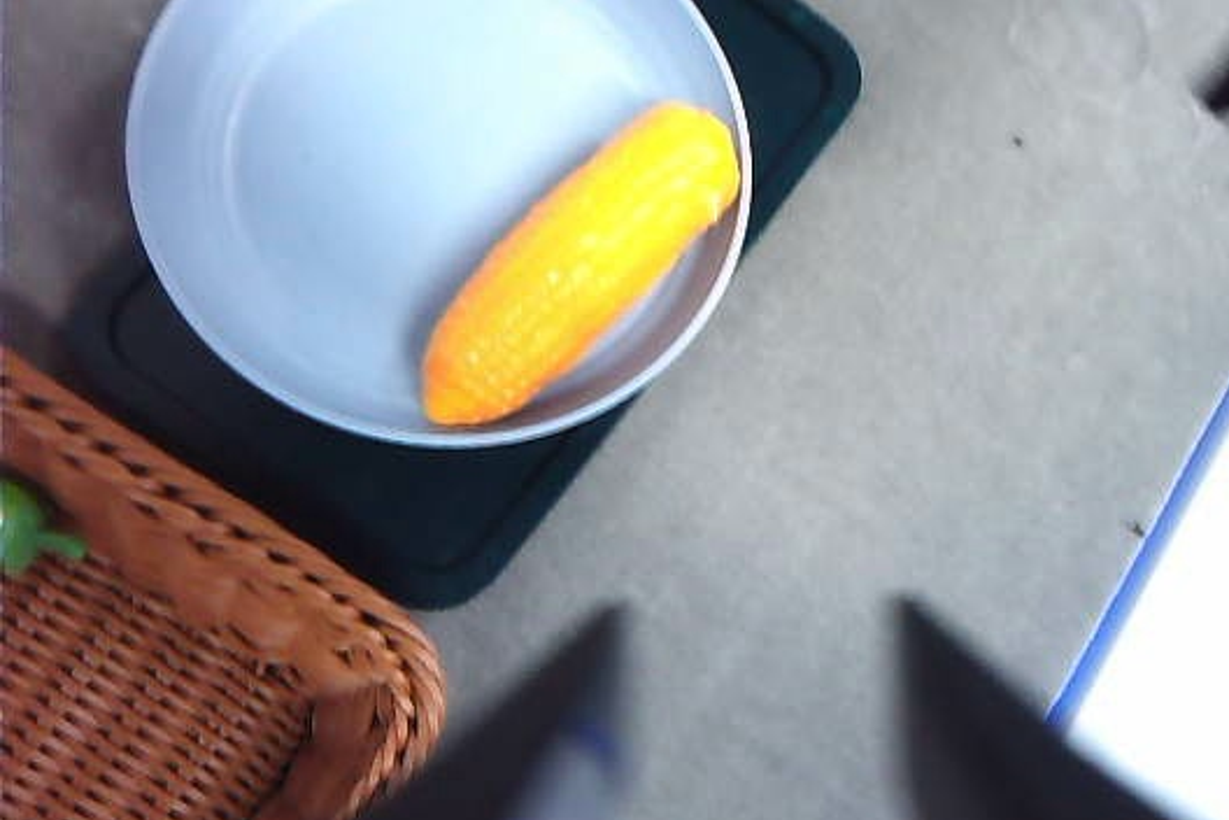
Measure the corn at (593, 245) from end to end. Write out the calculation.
Physical size ≈ 14.1 cm
Endpoints: (425, 414), (718, 121)
Size in the image = sqrt((718 - 425)^2 + (414 - 121)^2) = 414 px
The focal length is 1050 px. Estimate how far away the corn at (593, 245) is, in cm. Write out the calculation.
Depth = focal length * physical size / size in the image = 1050 * 14.1 / 414 = 35.8 cm
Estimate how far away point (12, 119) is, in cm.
36.1
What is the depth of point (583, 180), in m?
0.358
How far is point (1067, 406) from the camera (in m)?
0.420
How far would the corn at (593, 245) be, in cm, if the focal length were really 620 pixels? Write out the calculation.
Depth = focal length * physical size / size in the image = 620 * 14.1 / 414 = 21.1 cm
